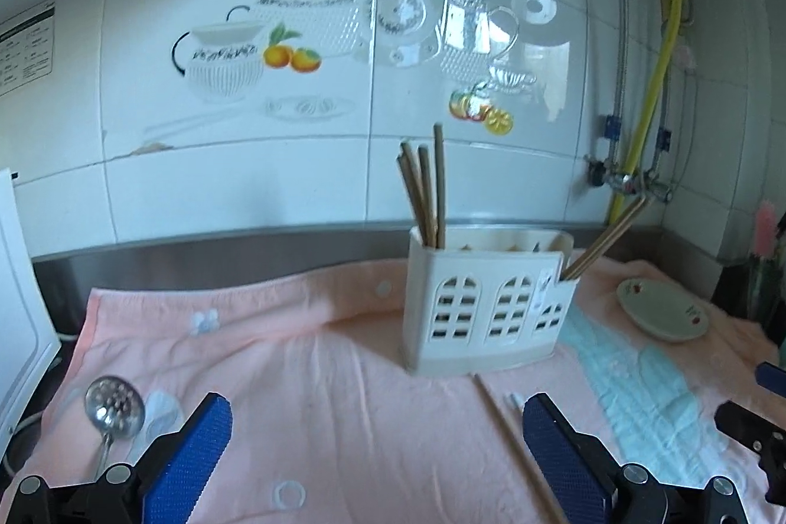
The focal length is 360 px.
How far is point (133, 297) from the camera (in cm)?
37.7
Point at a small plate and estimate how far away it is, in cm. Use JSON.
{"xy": [660, 308], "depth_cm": 49.5}
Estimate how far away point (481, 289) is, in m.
0.33
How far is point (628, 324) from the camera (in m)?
0.47
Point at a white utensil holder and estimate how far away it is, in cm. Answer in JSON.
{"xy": [489, 298], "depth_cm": 33.8}
